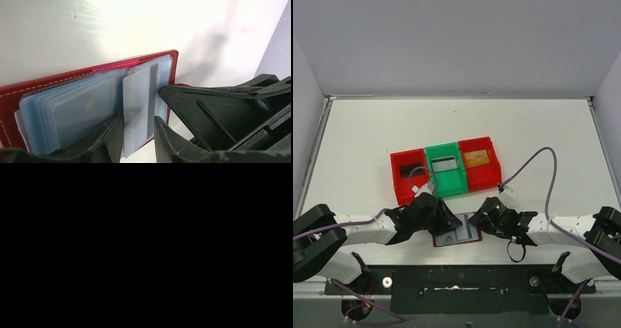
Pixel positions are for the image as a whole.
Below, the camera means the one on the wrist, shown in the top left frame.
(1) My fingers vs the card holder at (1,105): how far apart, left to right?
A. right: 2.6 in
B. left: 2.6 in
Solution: B. left: 2.6 in
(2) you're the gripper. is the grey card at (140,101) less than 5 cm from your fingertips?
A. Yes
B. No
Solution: A. Yes
